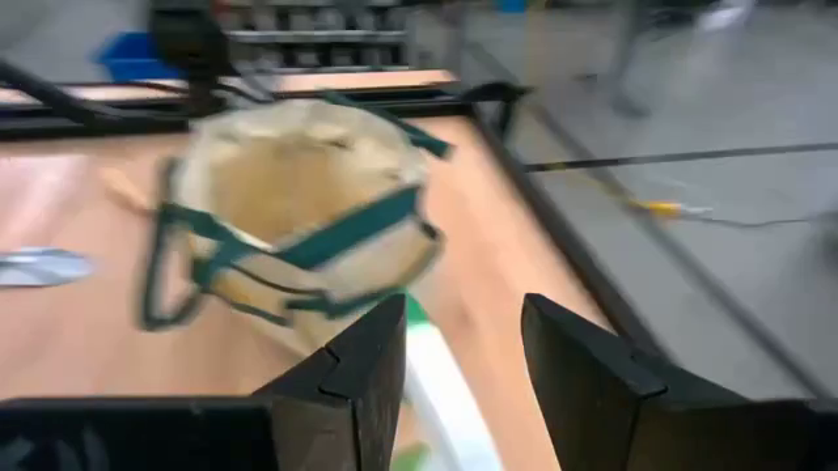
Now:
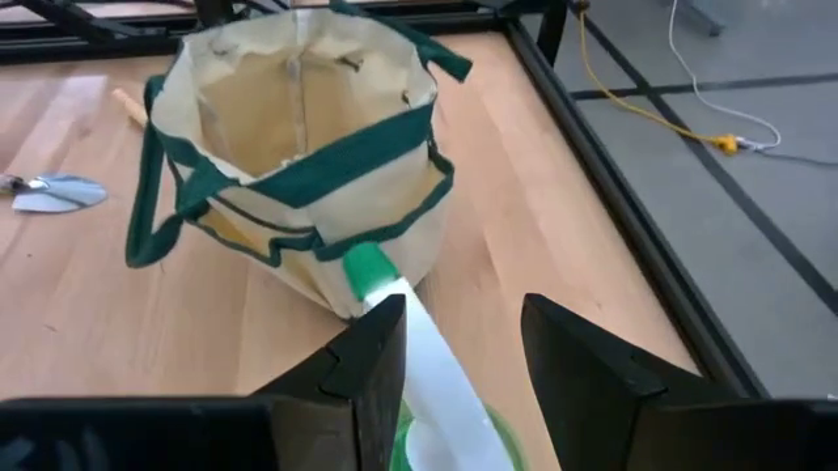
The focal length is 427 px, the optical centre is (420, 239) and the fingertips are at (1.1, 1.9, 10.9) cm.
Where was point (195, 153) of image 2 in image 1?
[215, 225]
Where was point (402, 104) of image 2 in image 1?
[392, 180]
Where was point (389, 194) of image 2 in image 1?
[386, 258]
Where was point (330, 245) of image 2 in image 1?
[335, 305]
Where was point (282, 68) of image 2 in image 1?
[282, 150]
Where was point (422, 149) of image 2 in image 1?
[413, 219]
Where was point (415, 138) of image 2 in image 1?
[409, 209]
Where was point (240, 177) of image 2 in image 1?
[258, 245]
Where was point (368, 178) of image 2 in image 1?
[370, 244]
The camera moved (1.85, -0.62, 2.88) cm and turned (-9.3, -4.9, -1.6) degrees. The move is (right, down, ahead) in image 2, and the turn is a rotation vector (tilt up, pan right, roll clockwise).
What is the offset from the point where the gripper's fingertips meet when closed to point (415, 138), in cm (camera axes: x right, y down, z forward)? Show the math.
In image 1: (409, 209)
Lens distortion: small
Corrected for the turn = (409, 209) rotated by (9.3, 4.9, 1.6) degrees = (448, 138)
Shift in x = 448 - 415 = 33 px
Pixels from centre = 448 - 420 = 28 px
Depth = (focal length * move right - pixels from centre * move ahead) / shift = (427 * 1.85 - 28 * 2.88) / 33 = (789.95 - 80.64) / 33 = 709.31 / 33 = 21.5 cm
Right of the camera = (x - centre x) * depth / focal length = (415 - 420) * 21.5 / 427 = -0.3 cm
Down from the camera = (y - centre y) * depth / focal length = (138 - 239) * 21.5 / 427 = -5.1 cm
Offset = (right, down, depth) - fingertips = (-0.3, -5.1, 21.5) - (1.1, 1.9, 10.9) = (-1.4, -7.0, 10.6) cm
If I closed now, would that point be between the fingertips? no
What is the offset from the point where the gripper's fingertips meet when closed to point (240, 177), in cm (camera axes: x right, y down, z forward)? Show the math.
In image 1: (258, 245)
Lens distortion: small
Corrected for the turn = (258, 245) rotated by (9.3, 4.9, 1.6) degrees = (298, 172)
Shift in x = 298 - 240 = 58 px
Pixels from centre = 298 - 420 = -122 px
Depth = (focal length * move right - pixels from centre * move ahead) / shift = (427 * 1.85 - (-122) * 2.88) / 58 = (789.95 - (-351.36)) / 58 = 1141.31 / 58 = 19.7 cm
Right of the camera = (x - centre x) * depth / focal length = (240 - 420) * 19.7 / 427 = -8.3 cm
Down from the camera = (y - centre y) * depth / focal length = (177 - 239) * 19.7 / 427 = -2.9 cm
Offset = (right, down, depth) - fingertips = (-8.3, -2.9, 19.7) - (1.1, 1.9, 10.9) = (-9.4, -4.8, 8.8) cm
If I closed now, would that point be between the fingertips? no
